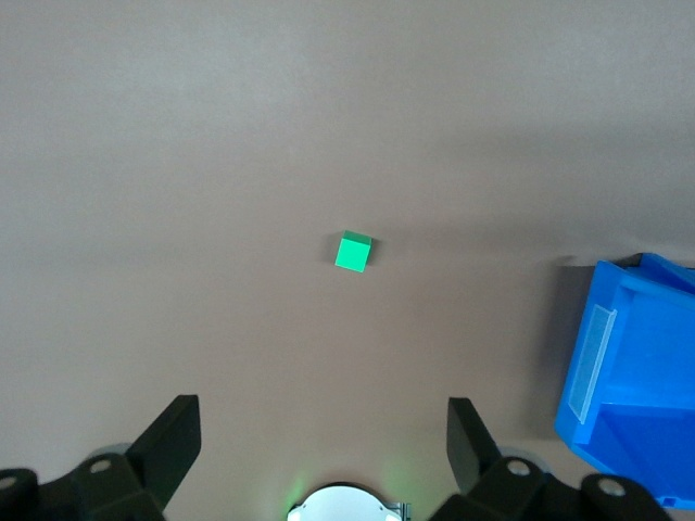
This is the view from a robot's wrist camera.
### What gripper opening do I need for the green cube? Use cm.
Around 3.4 centimetres, I'd say.

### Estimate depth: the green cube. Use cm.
The green cube sits about 49.4 centimetres away.

